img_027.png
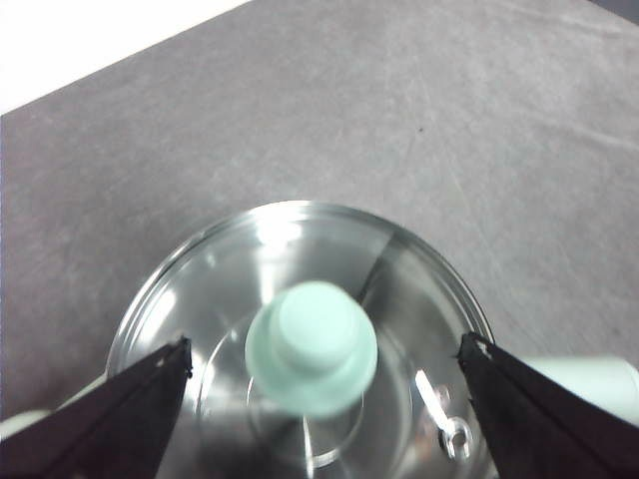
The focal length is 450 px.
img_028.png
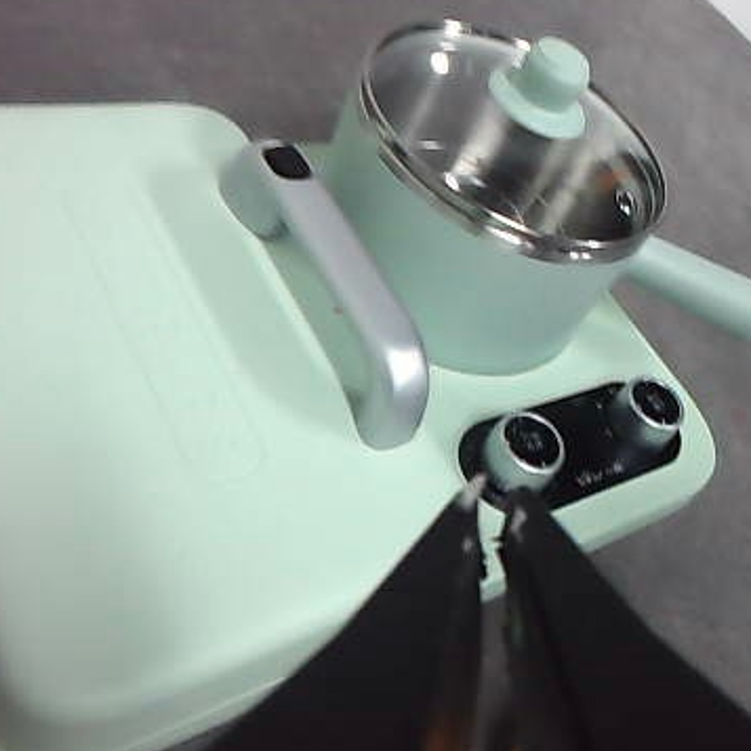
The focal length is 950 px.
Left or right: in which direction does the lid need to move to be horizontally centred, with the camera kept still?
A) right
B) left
B) left
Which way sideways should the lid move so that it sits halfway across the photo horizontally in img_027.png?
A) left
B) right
B) right
